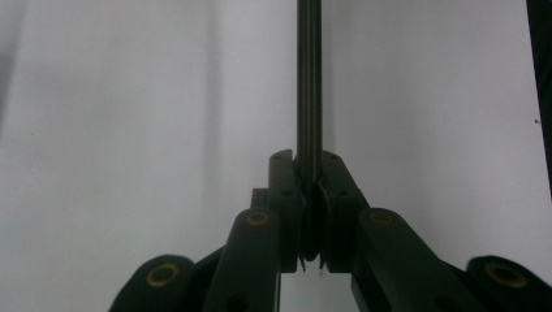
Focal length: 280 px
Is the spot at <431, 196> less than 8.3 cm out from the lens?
No
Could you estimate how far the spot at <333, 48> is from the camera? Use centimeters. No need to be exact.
Around 16 cm.
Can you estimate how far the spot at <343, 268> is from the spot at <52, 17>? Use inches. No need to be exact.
It comes to 8 in.
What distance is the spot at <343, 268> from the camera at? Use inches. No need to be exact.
Roughly 3 in.
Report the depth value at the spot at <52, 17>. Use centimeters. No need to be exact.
16 cm.
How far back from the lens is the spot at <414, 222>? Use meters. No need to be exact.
It's about 0.14 m away.
